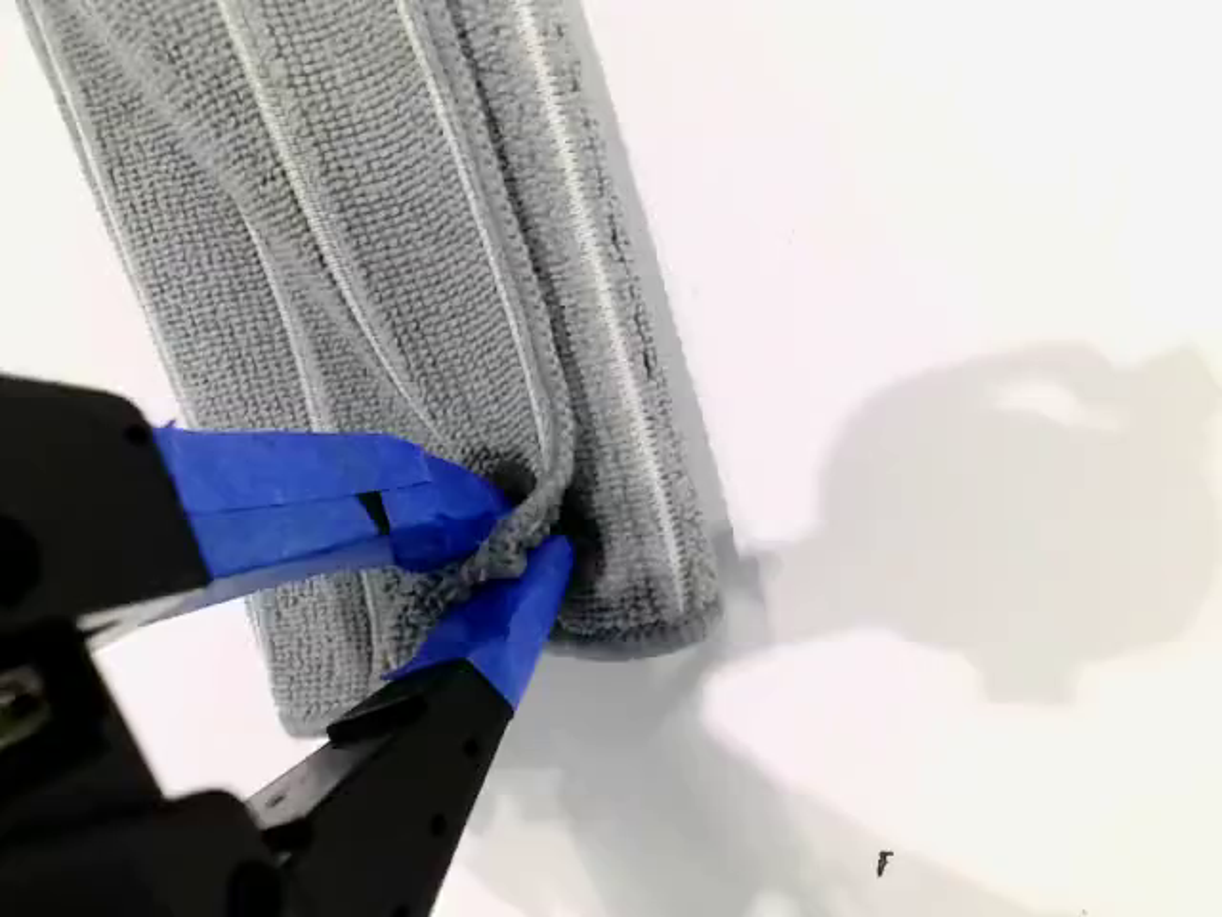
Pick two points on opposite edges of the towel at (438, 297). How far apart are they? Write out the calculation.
Physical size ≈ 9.2 cm
Edges: (168, 375), (646, 239)
Apparent size = √((646 - 168)² + (375 - 239)²) = 497 px
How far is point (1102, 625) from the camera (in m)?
0.132
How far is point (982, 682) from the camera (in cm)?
13.9
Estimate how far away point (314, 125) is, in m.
0.137
